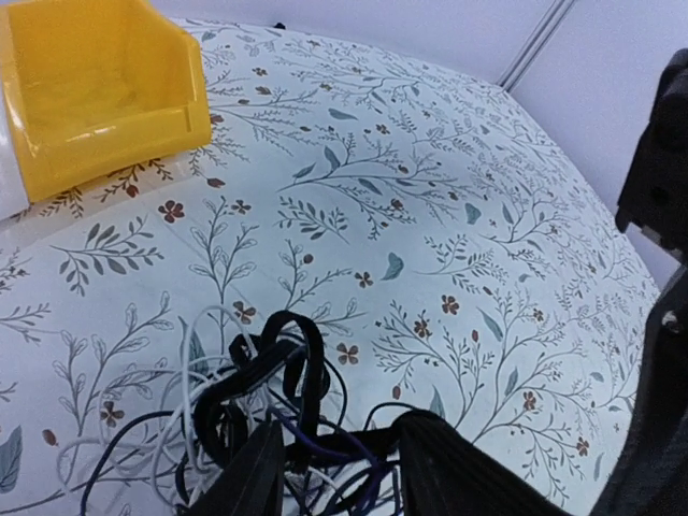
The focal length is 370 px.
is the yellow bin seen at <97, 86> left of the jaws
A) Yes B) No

A)

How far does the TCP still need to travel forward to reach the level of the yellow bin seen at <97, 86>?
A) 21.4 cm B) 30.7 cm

A)

